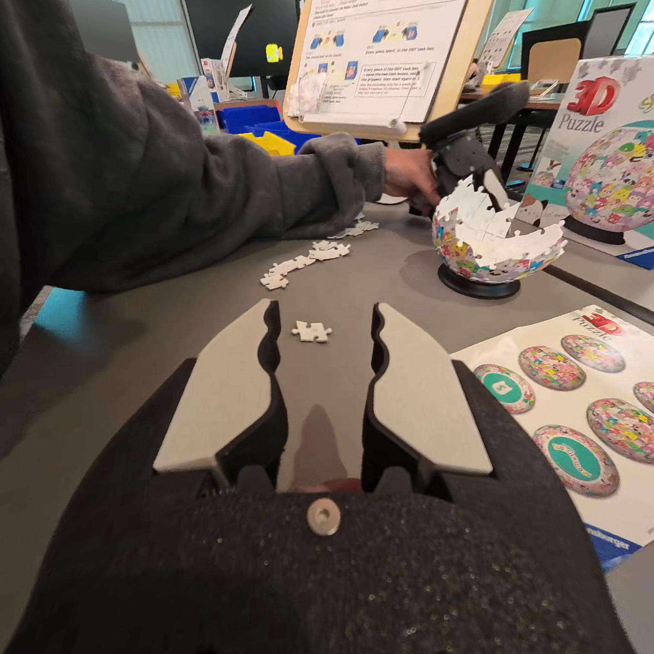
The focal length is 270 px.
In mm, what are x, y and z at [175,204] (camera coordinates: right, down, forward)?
(-171, -138, 310)

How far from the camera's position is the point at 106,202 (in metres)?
0.252

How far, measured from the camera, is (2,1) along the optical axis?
6.59 inches

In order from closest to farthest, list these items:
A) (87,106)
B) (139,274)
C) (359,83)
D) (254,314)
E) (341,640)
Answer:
(341,640), (254,314), (87,106), (139,274), (359,83)

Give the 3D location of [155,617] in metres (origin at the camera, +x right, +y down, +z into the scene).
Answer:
(-0.024, 0.041, 0.038)

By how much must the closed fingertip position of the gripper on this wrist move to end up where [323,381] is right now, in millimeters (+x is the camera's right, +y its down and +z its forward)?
(-3, 56, 88)

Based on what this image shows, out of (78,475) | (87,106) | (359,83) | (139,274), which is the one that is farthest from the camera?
(359,83)

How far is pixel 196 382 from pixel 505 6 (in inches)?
289.44

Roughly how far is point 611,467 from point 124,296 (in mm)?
474

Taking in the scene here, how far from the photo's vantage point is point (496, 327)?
271 millimetres

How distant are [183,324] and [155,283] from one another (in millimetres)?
109

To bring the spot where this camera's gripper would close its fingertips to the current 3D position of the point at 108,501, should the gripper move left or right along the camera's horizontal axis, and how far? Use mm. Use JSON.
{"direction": "left", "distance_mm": 43}

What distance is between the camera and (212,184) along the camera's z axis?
330mm

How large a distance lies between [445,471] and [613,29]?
3.788 metres

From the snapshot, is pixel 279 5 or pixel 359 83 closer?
pixel 359 83

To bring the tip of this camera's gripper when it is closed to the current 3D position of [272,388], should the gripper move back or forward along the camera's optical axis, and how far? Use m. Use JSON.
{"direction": "back", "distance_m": 0.064}

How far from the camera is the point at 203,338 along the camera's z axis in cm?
27.7

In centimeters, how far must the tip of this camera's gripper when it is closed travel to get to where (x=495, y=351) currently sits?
18.9

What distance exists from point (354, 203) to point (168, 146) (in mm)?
242

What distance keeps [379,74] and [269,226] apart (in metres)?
0.318

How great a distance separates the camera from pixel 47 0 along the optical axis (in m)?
0.182

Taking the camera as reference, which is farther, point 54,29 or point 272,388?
point 54,29

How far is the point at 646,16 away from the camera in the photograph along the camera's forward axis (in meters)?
4.059

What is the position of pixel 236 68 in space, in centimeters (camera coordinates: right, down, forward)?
(-99.7, -284.4, 302.4)

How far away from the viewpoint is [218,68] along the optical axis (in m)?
1.618

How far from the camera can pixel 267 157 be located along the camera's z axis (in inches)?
14.55

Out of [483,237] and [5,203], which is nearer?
[5,203]
